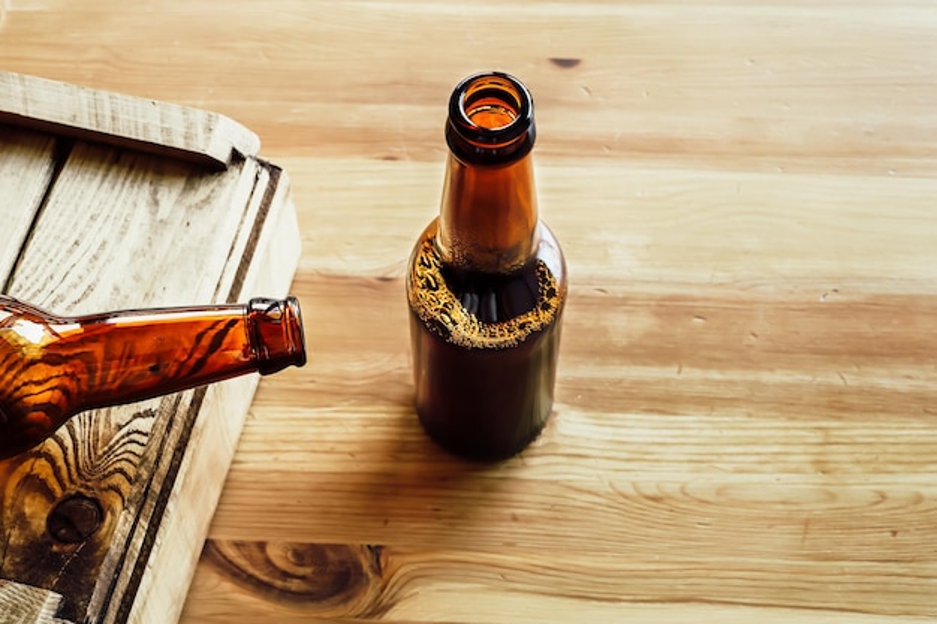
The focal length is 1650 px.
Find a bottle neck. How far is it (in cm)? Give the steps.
Pixel: (488, 177)
Endpoints: (487, 271), (493, 72)
Span in pixels = sqrt((493 - 487)**2 + (271 - 72)**2) = 199 px
Real span ~ 7.6 cm
Distance from the camera = focal length * real span / span in pixels = 1650 * 7.6 / 199 = 63.0 cm
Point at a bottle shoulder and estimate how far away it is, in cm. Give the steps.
Pixel: (487, 295)
Endpoints: (407, 295), (565, 295)
Span in pixels = 565 - 407 = 158 px
Real span ~ 6.4 cm
Distance from the camera = focal length * real span / span in pixels = 1650 * 6.4 / 158 = 66.8 cm
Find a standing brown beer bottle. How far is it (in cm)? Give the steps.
Pixel: (485, 282)
Endpoints: (482, 458), (491, 75)
Span in pixels = sqrt((491 - 482)**2 + (458 - 75)**2) = 383 px
Real span ~ 15.6 cm
Distance from the camera = focal length * real span / span in pixels = 1650 * 15.6 / 383 = 67.2 cm
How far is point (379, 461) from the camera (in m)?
0.749
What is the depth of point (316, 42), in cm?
87.9
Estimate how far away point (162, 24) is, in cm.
88.5
